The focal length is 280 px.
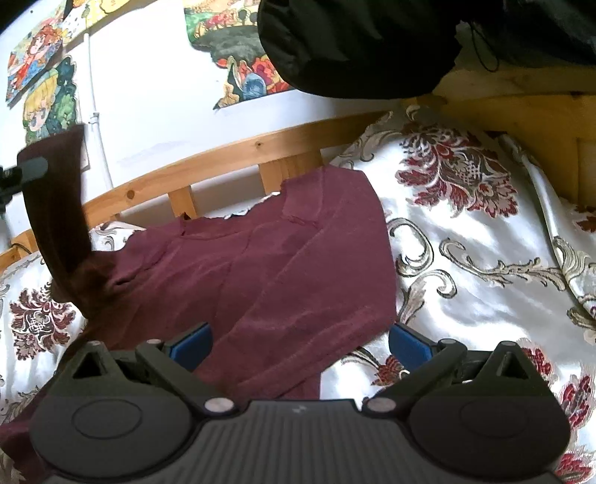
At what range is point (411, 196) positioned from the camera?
28.8 cm

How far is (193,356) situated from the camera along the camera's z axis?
4.11 inches

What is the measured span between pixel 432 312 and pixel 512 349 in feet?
0.41

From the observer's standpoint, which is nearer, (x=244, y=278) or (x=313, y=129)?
(x=244, y=278)

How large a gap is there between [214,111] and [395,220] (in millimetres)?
468

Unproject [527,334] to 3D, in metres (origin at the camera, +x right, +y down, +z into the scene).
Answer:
(0.140, 0.047, 0.126)

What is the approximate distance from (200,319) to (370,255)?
0.625ft

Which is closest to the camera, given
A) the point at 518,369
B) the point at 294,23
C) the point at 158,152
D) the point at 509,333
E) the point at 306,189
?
the point at 518,369

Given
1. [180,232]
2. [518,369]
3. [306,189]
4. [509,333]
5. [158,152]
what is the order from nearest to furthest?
1. [518,369]
2. [509,333]
3. [306,189]
4. [180,232]
5. [158,152]

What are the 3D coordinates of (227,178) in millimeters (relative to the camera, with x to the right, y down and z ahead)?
(-150, -164, 530)

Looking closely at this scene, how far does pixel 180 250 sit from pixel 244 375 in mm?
275

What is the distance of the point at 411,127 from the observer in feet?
1.14

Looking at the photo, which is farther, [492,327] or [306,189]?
[306,189]

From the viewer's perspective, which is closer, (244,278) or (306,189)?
(244,278)

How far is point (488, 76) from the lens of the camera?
287 millimetres

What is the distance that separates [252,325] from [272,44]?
33.3 cm

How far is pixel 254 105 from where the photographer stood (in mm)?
524

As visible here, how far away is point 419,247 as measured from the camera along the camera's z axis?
24.6 cm

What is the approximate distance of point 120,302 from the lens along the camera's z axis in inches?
13.46

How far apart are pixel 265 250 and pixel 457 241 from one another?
215 mm

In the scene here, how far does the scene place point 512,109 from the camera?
268mm

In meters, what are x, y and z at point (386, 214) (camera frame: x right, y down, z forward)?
(0.093, -0.051, 0.295)

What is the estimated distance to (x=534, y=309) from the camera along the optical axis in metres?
0.14
